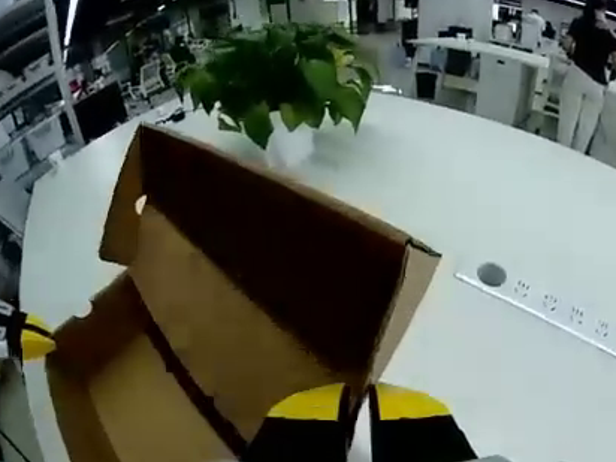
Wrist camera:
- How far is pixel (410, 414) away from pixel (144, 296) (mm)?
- Close to 267 millimetres.
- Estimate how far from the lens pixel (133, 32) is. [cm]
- Roughly 455.1 centimetres.
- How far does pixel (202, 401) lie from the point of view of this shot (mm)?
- It's about 277 millimetres away.
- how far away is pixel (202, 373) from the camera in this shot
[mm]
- Pixel (202, 373) sits about 196 millimetres away.
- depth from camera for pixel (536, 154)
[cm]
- It's roughly 57.7 centimetres from the lens.
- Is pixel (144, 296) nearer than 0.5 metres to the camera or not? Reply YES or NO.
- YES
